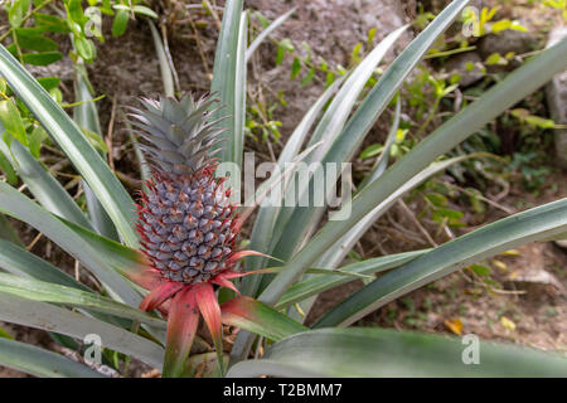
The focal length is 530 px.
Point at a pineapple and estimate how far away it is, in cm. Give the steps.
Position in the image: (185, 223)
Edge pixels: (175, 100), (183, 369)
Apparent size = sqrt((183 - 175)^2 + (369 - 100)^2) = 269 px
Actual size: about 23.2 cm
Depth = focal length * actual size / apparent size = 530 * 23.2 / 269 = 45.7 cm
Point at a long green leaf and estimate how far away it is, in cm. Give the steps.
Position in the image: (271, 210)
Edge pixels: (241, 291), (342, 77)
Apparent size = sqrt((342 - 241)^2 + (291 - 77)^2) = 237 px
Actual size: about 24.3 cm
Depth = focal length * actual size / apparent size = 530 * 24.3 / 237 = 54.3 cm
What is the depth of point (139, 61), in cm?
74.0
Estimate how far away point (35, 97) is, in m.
0.476
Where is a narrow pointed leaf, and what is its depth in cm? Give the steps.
Position in the image: (95, 127)
Edge pixels: (80, 64), (102, 234)
Apparent size = sqrt((102 - 80)^2 + (234 - 64)^2) = 171 px
Actual size: about 20.0 cm
Depth = focal length * actual size / apparent size = 530 * 20.0 / 171 = 62.0 cm
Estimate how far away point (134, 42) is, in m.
0.739
